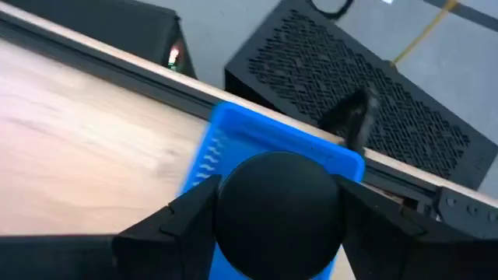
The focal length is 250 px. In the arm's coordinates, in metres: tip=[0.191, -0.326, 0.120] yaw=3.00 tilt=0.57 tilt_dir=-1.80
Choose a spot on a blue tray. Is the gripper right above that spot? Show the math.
Blue tray: at (234, 132)
Going straight down, the gripper lands at: (274, 184)
Gap right in the picture ~ -0.019 m
Gap up in the picture ~ 0.048 m
Picture right, in the arm's axes = (cos(yaw), sin(yaw)) = (cos(3.00), sin(3.00)) = (-0.990, 0.141)
Picture up, in the arm's axes = (-sin(yaw), cos(yaw)) = (-0.141, -0.990)
Move = gap right * picture right + gap up * picture up = -0.019 * (-0.990, 0.141) + 0.048 * (-0.141, -0.990) = (0.012, -0.050) m
Goal = tip + move = (0.191, -0.326) + (0.012, -0.050) = (0.203, -0.376) m
Distance to move = sqrt(0.012**2 + (-0.050)**2) = 0.051 m
Lined up (within 0.02 m)? 0.051 >= 0.02, so no
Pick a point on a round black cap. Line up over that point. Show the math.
Round black cap: at (280, 210)
Going straight down, the gripper lands at: (274, 184)
Gap right in the picture ~ -0.002 m
Gap up in the picture ~ -0.010 m
Picture right, in the arm's axes = (cos(yaw), sin(yaw)) = (cos(3.00), sin(3.00)) = (-0.990, 0.141)
Picture up, in the arm's axes = (-sin(yaw), cos(yaw)) = (-0.141, -0.990)
Move = gap right * picture right + gap up * picture up = -0.002 * (-0.990, 0.141) + (-0.010) * (-0.141, -0.990) = (0.003, 0.010) m
Goal = tip + move = (0.191, -0.326) + (0.003, 0.010) = (0.194, -0.316) m
Distance to move = sqrt(0.003**2 + 0.010**2) = 0.010 m
Lined up before moving (within 0.02 m)? 0.010 < 0.02, so yes
